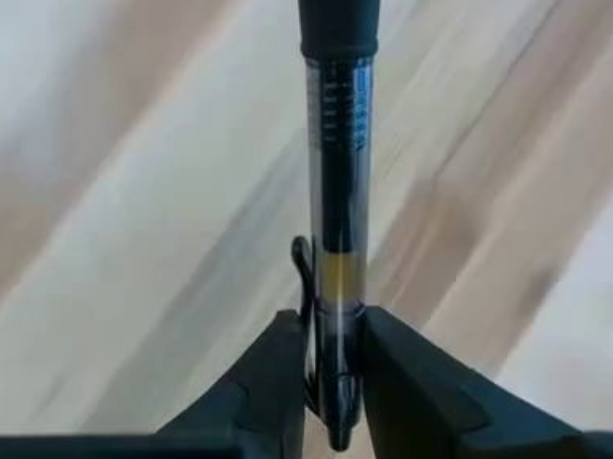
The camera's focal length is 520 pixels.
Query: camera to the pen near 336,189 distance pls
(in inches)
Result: 3.3
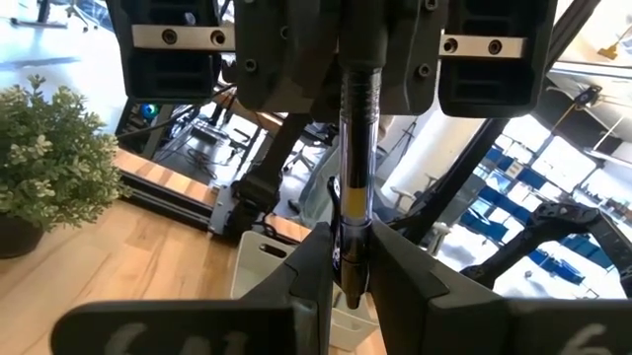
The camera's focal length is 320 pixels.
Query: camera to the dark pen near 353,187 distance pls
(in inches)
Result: 3.6
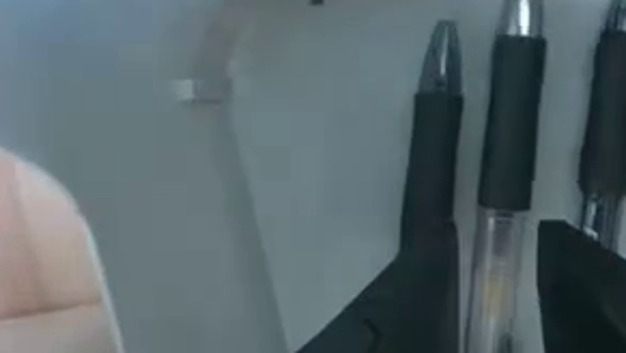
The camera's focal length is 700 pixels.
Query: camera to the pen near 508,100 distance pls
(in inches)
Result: 5.9
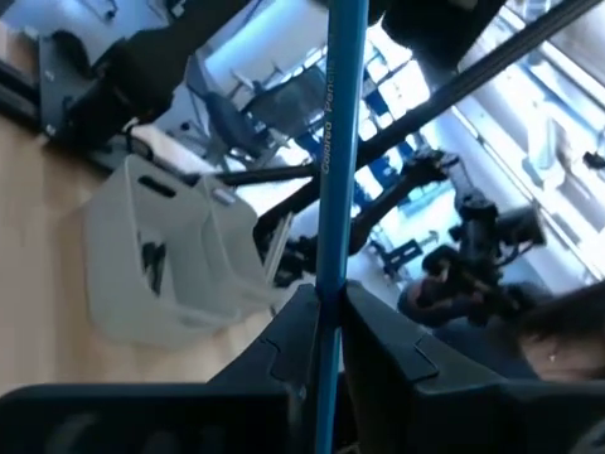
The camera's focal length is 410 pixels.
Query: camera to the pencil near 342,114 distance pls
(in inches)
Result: 3.2
